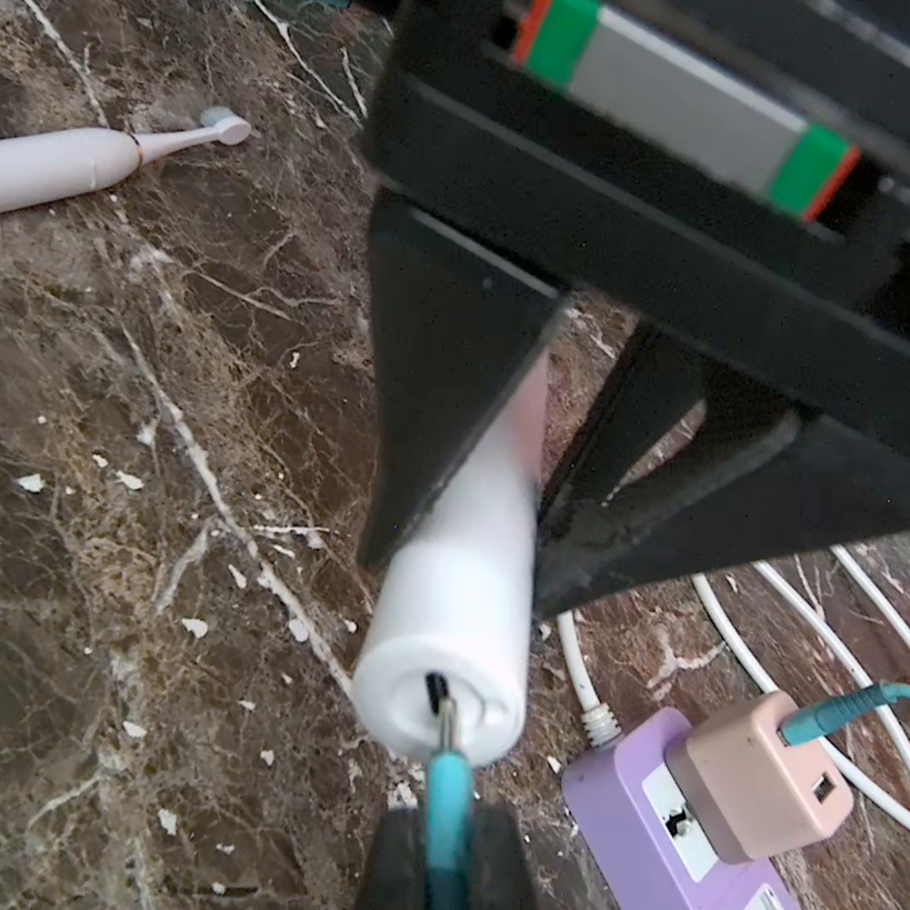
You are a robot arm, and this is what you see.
> Does the pink adapter surpass 1.4 inches in width?
A) Yes
B) No
A
> Please tell me the depth of the electric toothbrush as seen from the camera.
A) 4.0 inches
B) 2.8 inches
A
> What depth does the camera see the teal charging plug at?
A) 3.5 inches
B) 2.1 inches
C) 6.0 inches
D) 10.2 inches
A
